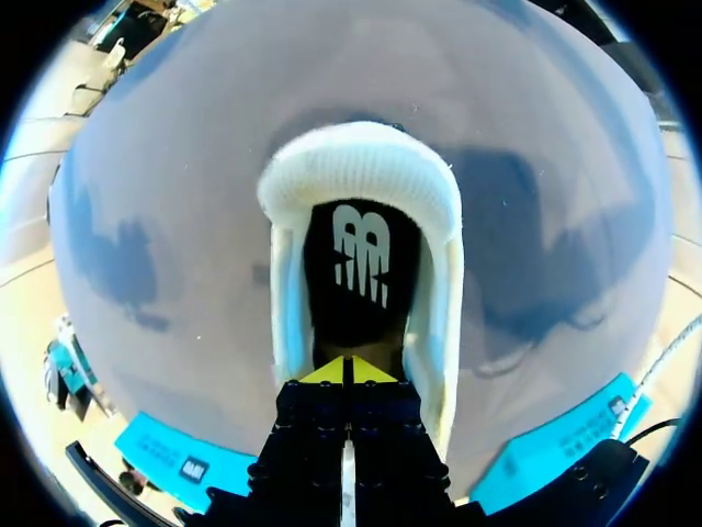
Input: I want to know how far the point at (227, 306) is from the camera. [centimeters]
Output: 18.3
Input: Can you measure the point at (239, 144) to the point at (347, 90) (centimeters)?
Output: 9.0
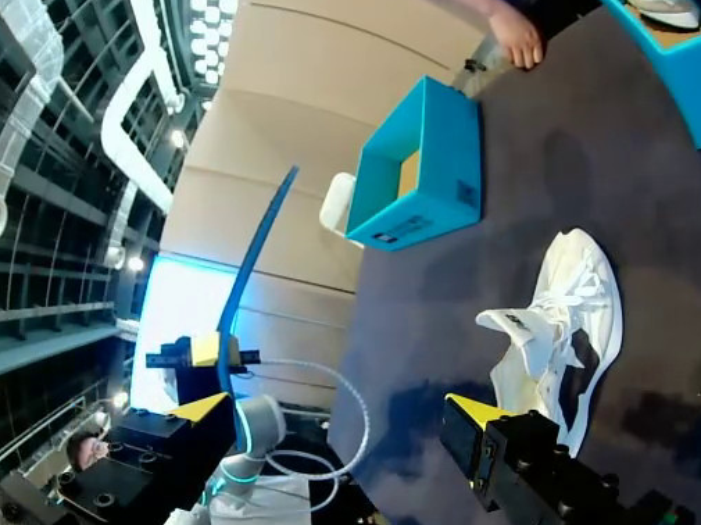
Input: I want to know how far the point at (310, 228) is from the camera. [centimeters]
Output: 212.4
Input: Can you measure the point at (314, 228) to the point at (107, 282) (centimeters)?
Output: 560.9
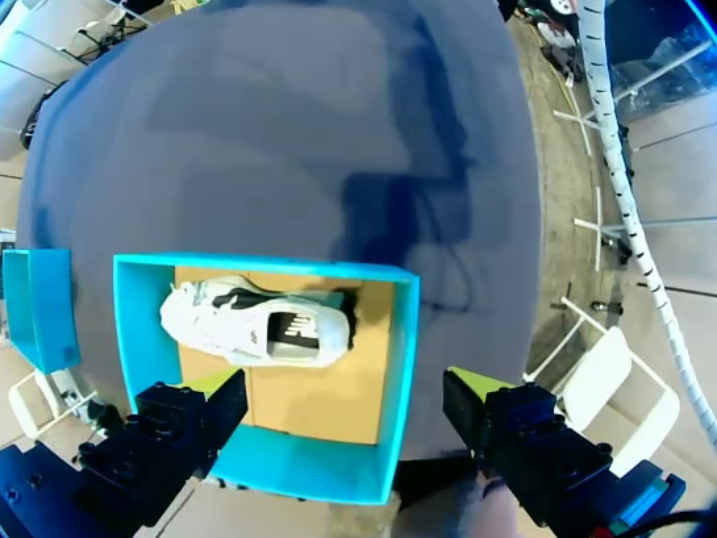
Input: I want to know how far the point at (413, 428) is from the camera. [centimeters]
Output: 40.0
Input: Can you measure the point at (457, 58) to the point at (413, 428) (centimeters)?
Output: 64.0
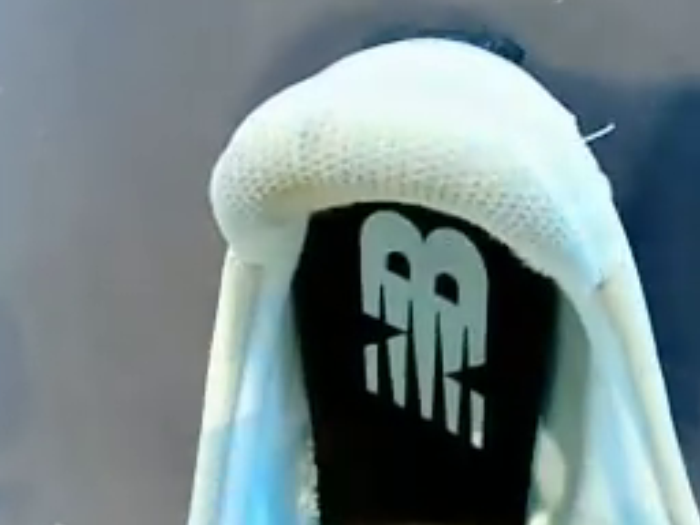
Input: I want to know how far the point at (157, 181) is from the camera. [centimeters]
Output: 19.5
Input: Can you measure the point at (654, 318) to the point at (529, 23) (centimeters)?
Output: 10.0
